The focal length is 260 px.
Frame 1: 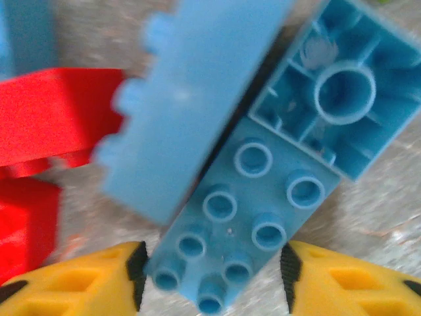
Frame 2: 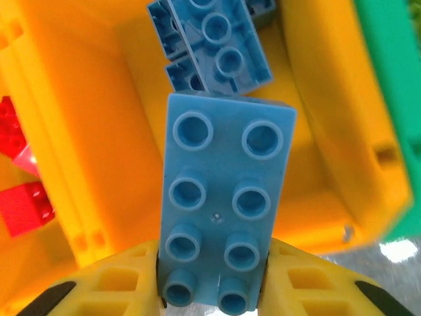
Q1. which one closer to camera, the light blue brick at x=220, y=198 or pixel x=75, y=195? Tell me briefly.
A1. the light blue brick at x=220, y=198

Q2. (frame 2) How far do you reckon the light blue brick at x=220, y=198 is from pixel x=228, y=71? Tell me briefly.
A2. Best guess: 0.070 meters.

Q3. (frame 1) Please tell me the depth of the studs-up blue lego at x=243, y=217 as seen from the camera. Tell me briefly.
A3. Roughly 0.075 meters from the viewpoint.

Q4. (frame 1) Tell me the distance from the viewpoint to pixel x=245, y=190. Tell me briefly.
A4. It's 0.073 meters away.

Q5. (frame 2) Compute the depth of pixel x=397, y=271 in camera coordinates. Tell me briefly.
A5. 0.165 meters or so.

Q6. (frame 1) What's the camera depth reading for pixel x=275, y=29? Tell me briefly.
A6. Close to 0.047 meters.

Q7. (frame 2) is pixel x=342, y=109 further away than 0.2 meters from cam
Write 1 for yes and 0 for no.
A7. 0

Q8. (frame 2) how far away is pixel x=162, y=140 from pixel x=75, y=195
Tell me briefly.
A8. Around 0.078 meters.

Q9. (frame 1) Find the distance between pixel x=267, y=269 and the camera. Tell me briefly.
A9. Pixel x=267, y=269 sits about 0.103 meters away.

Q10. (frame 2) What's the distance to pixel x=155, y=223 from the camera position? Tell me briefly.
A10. I'd estimate 0.141 meters.

